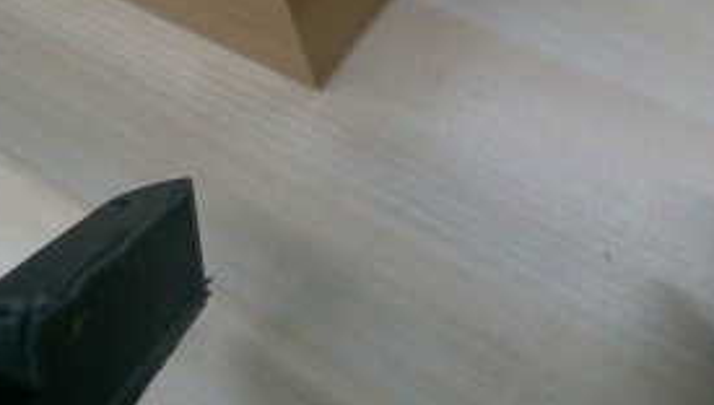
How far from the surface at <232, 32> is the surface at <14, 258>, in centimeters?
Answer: 6.6 centimeters
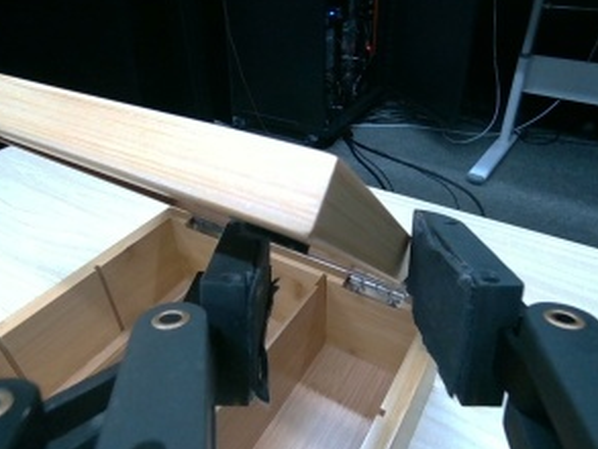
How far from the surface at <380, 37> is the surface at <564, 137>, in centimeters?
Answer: 99.2 centimeters
